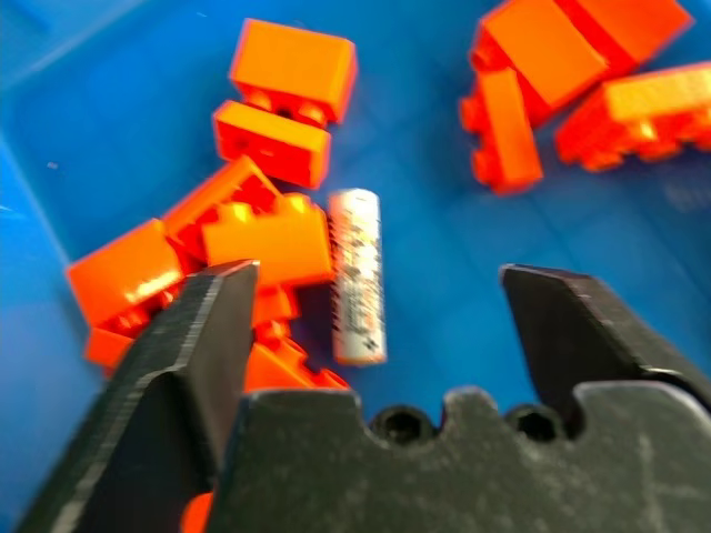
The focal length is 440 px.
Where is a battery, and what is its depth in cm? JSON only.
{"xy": [360, 275], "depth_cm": 12.3}
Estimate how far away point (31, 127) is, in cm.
15.2
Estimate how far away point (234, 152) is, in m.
0.133
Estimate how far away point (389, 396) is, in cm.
13.1
